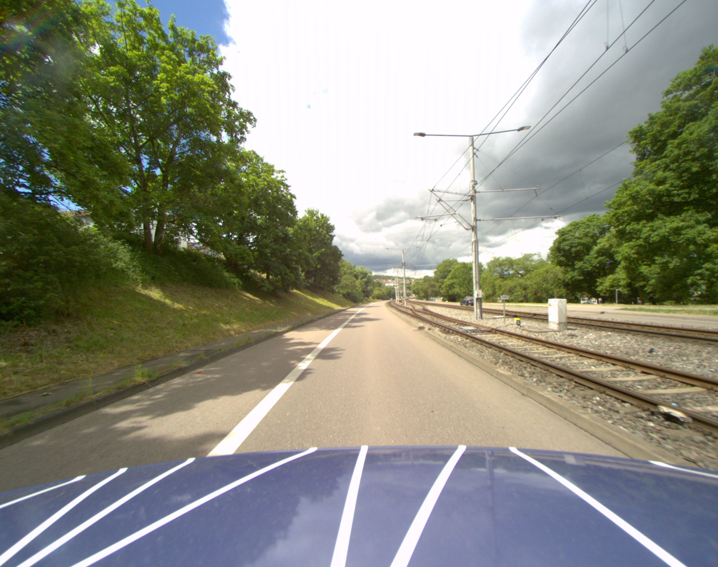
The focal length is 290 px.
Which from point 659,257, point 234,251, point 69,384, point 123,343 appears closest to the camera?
point 69,384

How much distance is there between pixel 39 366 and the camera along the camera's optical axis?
18.9 feet

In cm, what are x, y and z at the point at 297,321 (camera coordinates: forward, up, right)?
(2074, -277, -438)

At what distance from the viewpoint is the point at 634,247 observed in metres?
21.1

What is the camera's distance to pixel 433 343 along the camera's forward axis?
1008 cm

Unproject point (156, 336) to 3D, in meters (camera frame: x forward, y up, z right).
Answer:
(9.12, -1.69, -6.35)

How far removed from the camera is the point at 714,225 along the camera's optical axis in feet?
64.2

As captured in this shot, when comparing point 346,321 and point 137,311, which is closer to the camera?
point 137,311

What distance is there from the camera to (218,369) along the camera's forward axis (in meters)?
7.16

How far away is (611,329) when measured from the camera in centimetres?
1151

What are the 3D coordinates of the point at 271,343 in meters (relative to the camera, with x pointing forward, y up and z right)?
(11.37, -2.39, -3.46)

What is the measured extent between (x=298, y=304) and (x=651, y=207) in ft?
100

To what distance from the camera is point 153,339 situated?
29.3ft

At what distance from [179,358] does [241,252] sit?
35.9ft

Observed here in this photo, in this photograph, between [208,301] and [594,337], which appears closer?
[594,337]

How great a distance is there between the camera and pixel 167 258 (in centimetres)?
1717

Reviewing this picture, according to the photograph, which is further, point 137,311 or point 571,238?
point 571,238

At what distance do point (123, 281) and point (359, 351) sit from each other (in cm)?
1072

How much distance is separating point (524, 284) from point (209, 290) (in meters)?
50.9

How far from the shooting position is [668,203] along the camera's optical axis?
2195 centimetres

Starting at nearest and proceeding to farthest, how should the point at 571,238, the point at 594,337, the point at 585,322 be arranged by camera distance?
the point at 594,337 → the point at 585,322 → the point at 571,238

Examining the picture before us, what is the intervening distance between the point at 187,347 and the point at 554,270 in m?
55.9

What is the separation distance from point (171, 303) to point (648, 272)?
59665mm
